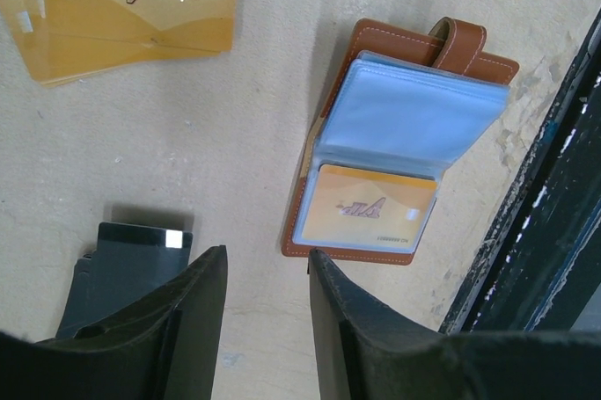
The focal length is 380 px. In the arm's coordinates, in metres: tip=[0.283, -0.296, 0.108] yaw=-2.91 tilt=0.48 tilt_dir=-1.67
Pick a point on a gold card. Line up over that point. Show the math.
Gold card: at (370, 206)
Spot straight below the gripper: (246, 172)
Gap right in the image: about 0.080 m
Gap up in the image: about -0.025 m
Image right, in the arm's axes = (cos(yaw), sin(yaw)) = (cos(-2.91), sin(-2.91)) = (-0.973, -0.230)
Image up, in the arm's axes = (-sin(yaw), cos(yaw)) = (0.230, -0.973)
Move = gap right * image right + gap up * image up = 0.080 * (-0.973, -0.230) + (-0.025) * (0.230, -0.973) = (-0.084, 0.006) m
Goal = tip + move = (0.283, -0.296) + (-0.084, 0.006) = (0.199, -0.290) m
Distance to move = sqrt((-0.084)^2 + 0.006^2) = 0.084 m
Lined up to begin with (within 0.02 m)? 0.084 >= 0.02, so no
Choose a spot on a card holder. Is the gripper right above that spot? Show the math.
Card holder: at (408, 112)
Spot straight below the gripper: (246, 172)
Gap right in the image: about 0.090 m
Gap up in the image: about 0.040 m
Image right, in the arm's axes = (cos(yaw), sin(yaw)) = (cos(-2.91), sin(-2.91)) = (-0.973, -0.230)
Image up, in the arm's axes = (-sin(yaw), cos(yaw)) = (0.230, -0.973)
Move = gap right * image right + gap up * image up = 0.090 * (-0.973, -0.230) + 0.040 * (0.230, -0.973) = (-0.078, -0.060) m
Goal = tip + move = (0.283, -0.296) + (-0.078, -0.060) = (0.205, -0.356) m
Distance to move = sqrt((-0.078)^2 + (-0.060)^2) = 0.098 m
Lined up (within 0.02 m)? 0.098 >= 0.02, so no
